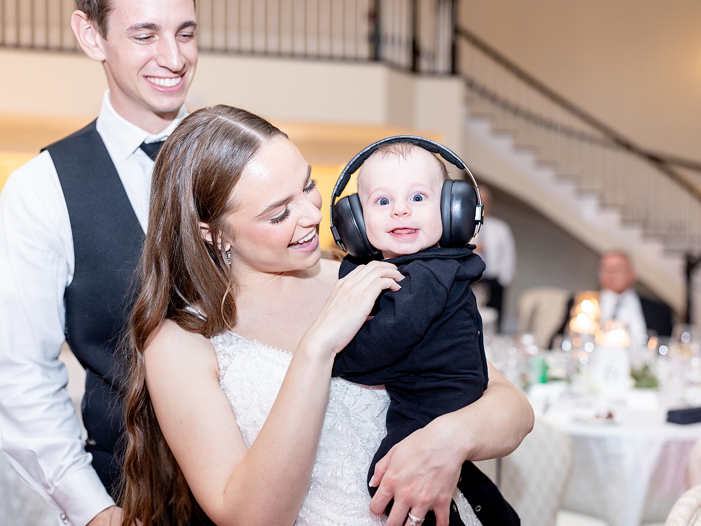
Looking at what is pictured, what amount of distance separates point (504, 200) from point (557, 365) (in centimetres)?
775

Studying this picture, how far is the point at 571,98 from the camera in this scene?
1109cm

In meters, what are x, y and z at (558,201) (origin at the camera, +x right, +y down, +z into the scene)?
(3.21, -0.94, 9.87)

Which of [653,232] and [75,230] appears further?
[653,232]

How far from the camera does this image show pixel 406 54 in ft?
26.4

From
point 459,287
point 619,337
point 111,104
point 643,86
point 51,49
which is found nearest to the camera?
point 459,287

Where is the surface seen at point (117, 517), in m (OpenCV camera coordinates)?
(-0.56, 0.61, 1.56)

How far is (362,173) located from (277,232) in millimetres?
273

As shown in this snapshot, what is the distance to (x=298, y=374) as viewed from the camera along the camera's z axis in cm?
119

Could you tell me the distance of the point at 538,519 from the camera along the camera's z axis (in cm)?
245

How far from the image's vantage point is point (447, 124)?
7.91m

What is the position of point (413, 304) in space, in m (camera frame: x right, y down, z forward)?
(0.13, 0.08, 1.27)

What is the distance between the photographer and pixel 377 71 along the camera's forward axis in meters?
7.34

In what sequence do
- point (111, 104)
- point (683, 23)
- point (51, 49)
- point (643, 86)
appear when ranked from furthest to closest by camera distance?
point (643, 86) > point (683, 23) > point (51, 49) > point (111, 104)

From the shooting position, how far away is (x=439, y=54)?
8320mm

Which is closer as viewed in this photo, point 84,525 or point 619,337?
point 84,525

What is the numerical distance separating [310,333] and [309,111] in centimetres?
638

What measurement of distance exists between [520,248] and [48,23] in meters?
8.00

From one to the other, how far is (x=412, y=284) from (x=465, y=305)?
0.48 feet

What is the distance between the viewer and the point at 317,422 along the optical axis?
120 centimetres

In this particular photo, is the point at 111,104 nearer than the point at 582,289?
Yes

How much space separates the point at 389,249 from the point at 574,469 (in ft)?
5.99

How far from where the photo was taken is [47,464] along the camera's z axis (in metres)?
1.53
